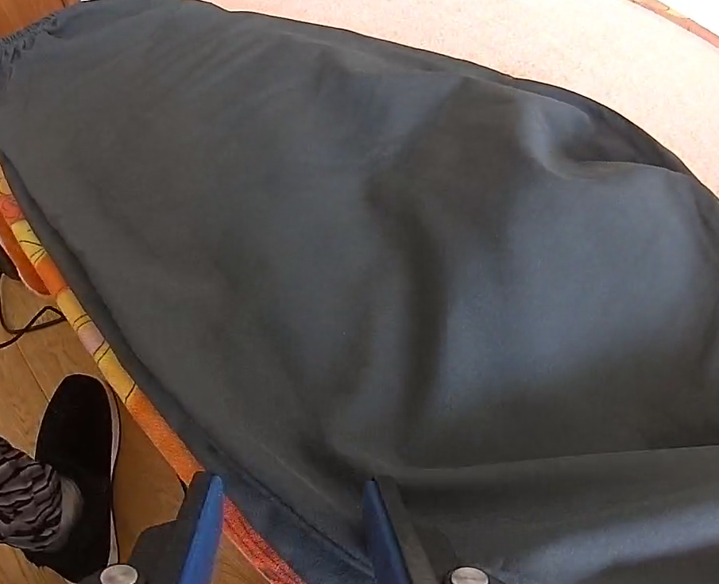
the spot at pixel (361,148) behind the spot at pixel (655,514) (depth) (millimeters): 98
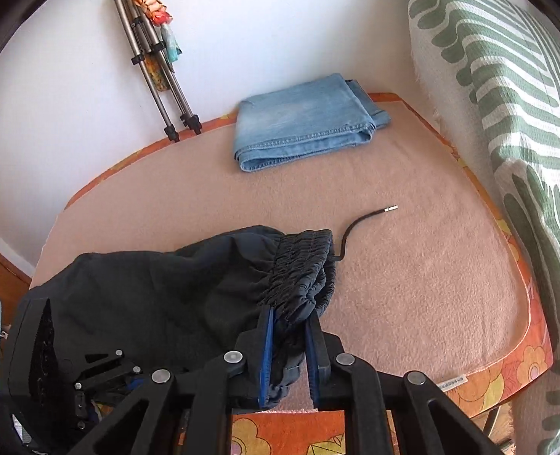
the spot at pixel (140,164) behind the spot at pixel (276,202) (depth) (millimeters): 205
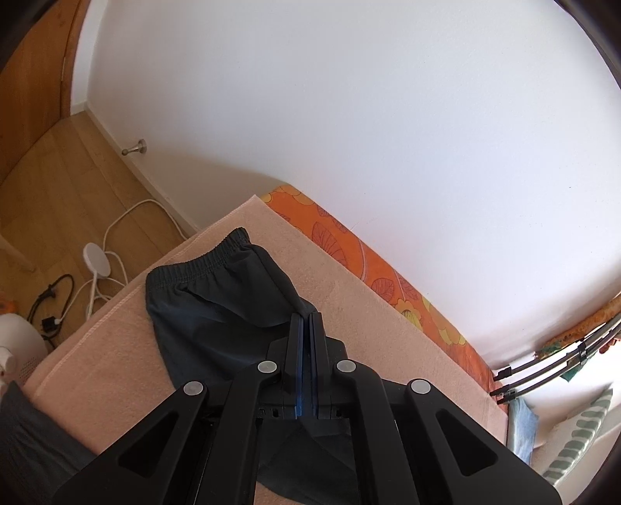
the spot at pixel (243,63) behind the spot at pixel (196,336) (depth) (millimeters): 118
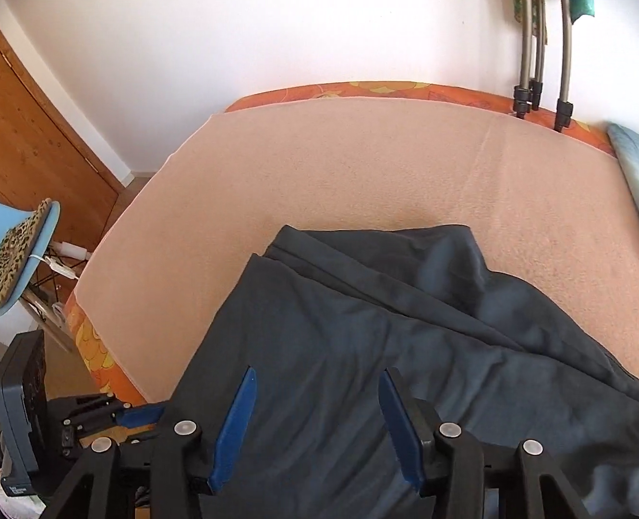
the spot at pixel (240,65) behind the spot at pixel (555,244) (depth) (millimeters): 361
